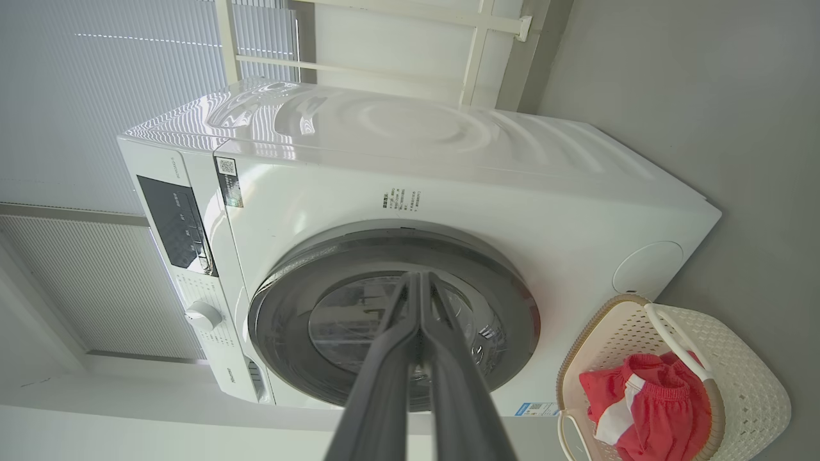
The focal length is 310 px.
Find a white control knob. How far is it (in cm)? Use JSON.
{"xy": [203, 315], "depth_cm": 51.3}
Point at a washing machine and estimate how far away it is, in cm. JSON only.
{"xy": [320, 189], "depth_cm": 38.1}
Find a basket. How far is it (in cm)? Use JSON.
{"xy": [636, 327], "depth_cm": 46.2}
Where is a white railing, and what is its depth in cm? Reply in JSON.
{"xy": [485, 23], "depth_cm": 93.9}
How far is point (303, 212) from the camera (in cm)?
39.9
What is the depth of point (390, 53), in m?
1.08
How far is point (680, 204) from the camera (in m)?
0.40
